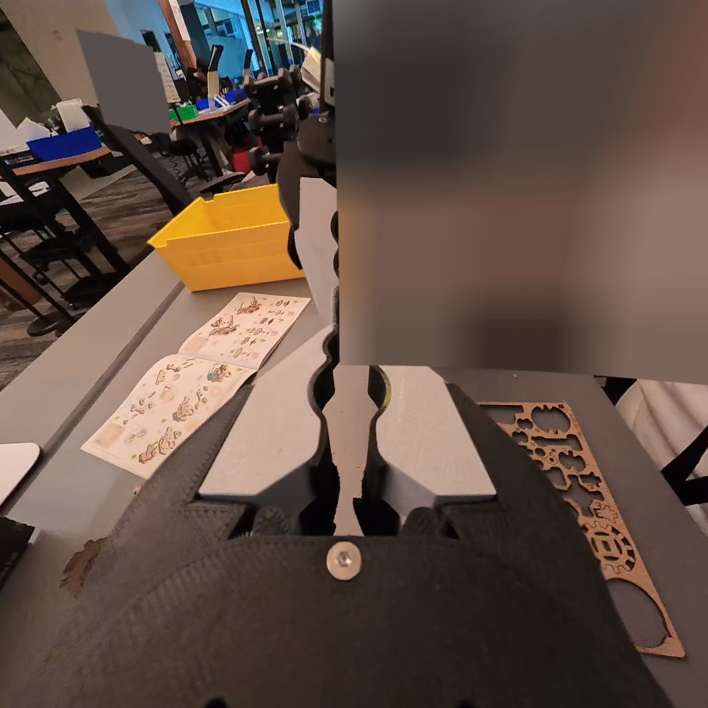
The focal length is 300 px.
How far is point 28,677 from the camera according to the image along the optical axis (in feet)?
0.65

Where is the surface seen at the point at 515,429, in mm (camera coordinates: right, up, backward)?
(144, -67, -264)

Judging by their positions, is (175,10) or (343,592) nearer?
(343,592)

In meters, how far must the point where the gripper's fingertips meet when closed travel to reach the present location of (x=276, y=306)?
0.34

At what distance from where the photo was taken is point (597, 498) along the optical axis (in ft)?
0.72

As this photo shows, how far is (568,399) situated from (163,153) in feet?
17.28

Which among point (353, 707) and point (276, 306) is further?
point (276, 306)

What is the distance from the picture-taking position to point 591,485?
22.6 centimetres

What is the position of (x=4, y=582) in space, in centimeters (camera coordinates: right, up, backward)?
(-28.5, -18.6, -24.3)

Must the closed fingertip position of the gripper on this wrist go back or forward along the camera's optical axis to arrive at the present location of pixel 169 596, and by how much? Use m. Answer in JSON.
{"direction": "back", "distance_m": 0.107}

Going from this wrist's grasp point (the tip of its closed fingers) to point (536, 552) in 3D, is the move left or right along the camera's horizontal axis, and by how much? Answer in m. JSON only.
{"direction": "right", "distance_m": 0.034}

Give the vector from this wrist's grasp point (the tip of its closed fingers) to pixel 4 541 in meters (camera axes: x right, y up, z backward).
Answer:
(-0.288, -0.169, -0.093)

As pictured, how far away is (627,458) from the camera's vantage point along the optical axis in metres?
0.24

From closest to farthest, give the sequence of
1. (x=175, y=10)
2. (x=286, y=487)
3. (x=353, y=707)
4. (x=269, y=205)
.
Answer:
1. (x=353, y=707)
2. (x=286, y=487)
3. (x=269, y=205)
4. (x=175, y=10)

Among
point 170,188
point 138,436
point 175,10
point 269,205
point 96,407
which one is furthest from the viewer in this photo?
point 175,10

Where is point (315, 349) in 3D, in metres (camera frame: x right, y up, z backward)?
(-0.015, 0.002, -0.113)

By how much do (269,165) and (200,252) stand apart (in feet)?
2.21

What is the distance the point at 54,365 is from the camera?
1.482 ft

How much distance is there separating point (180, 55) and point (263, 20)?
1.43 m

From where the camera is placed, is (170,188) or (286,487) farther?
(170,188)

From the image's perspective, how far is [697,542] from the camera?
0.20 meters

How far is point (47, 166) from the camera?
1.68m

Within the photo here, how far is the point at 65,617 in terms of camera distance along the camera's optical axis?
8.61 inches

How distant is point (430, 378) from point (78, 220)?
2.77 m

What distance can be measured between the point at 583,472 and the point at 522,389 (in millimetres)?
87

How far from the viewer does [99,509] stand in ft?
0.91

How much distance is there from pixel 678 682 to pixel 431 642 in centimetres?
23.9
